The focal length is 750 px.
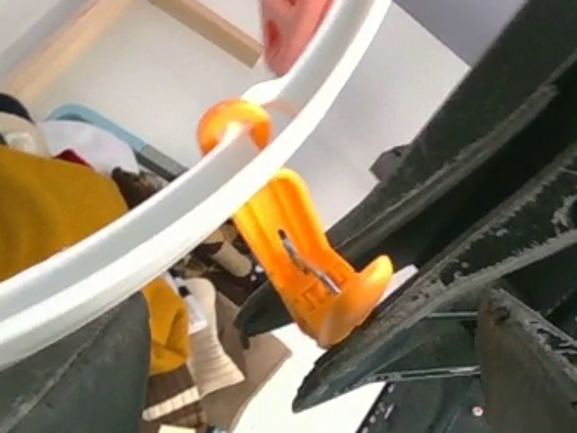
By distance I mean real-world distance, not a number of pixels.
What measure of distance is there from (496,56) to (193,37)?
0.577 m

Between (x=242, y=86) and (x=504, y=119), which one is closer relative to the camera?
(x=504, y=119)

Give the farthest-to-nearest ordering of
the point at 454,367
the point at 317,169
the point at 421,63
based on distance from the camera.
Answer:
1. the point at 421,63
2. the point at 317,169
3. the point at 454,367

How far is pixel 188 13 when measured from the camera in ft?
2.395

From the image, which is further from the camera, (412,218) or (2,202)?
(2,202)

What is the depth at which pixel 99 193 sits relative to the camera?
1.292ft

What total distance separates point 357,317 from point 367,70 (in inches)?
26.18

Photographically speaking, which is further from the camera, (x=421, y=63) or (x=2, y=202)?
(x=421, y=63)

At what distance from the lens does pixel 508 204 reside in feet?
0.583

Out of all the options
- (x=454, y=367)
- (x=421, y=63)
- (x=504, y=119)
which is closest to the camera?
(x=504, y=119)

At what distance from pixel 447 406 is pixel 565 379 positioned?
0.570 m

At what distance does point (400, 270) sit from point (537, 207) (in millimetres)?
40

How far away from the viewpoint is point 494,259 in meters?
0.174

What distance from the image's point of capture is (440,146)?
186 mm

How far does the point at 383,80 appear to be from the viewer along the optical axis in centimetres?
80.8

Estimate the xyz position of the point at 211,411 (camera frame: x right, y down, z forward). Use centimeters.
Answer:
(-4.8, 12.2, 46.9)

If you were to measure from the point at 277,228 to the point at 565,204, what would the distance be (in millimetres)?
71

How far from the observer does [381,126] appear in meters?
0.773

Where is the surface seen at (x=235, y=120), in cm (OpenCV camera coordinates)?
(-0.9, -1.7, 13.2)

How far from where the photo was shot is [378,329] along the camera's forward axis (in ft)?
0.555

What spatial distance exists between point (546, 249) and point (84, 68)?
0.564 metres

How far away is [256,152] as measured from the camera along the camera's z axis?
0.131 meters

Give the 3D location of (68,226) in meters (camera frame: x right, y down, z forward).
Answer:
(-0.107, 0.005, 0.371)
